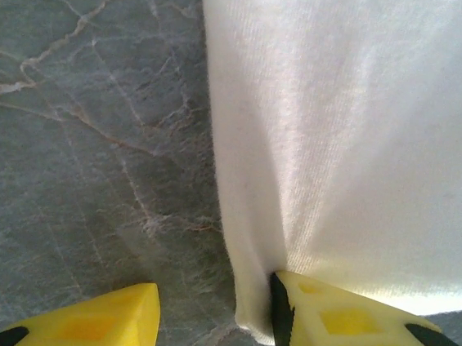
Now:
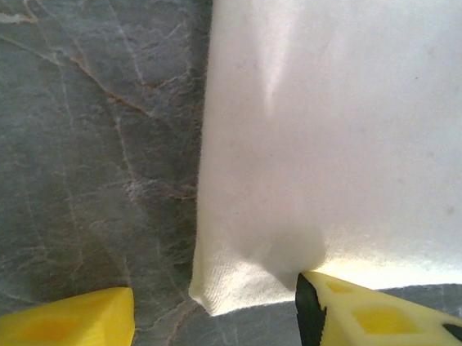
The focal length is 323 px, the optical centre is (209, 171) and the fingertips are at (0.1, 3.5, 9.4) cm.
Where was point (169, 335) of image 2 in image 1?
out of view
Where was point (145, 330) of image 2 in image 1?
out of view
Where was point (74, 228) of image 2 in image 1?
[101, 266]
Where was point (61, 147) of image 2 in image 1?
[77, 195]
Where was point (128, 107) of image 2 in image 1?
[131, 149]
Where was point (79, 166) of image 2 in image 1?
[96, 211]
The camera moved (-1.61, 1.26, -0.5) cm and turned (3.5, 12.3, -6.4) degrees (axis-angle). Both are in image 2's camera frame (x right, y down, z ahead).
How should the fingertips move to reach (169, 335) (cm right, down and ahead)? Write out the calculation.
Match in image 1: out of view, so can't triangulate
Depth by eye ≈ 9.9 cm
Right of the camera = (x − centre x) × depth ÷ focal length = (169 − 209) × 9.9 ÷ 323 = -1.2 cm
Down from the camera = (y − centre y) × depth ÷ focal length = (335 − 171) × 9.9 ÷ 323 = 5.0 cm
From the fingertips = (right, down, depth) − fingertips = (-1.2, 5.0, 9.9) − (0.1, 3.5, 9.4) = (-1.3, 1.5, 0.5) cm
Between the fingers? maybe
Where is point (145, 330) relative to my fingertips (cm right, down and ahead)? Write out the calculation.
Match in image 1: out of view, so can't triangulate
Depth by eye ≈ 9.6 cm
Right of the camera = (x − centre x) × depth ÷ focal length = (145 − 209) × 9.6 ÷ 323 = -1.9 cm
Down from the camera = (y − centre y) × depth ÷ focal length = (330 − 171) × 9.6 ÷ 323 = 4.7 cm
From the fingertips = (right, down, depth) − fingertips = (-1.9, 4.7, 9.6) − (0.1, 3.5, 9.4) = (-2.0, 1.2, 0.2) cm
Between the fingers? maybe
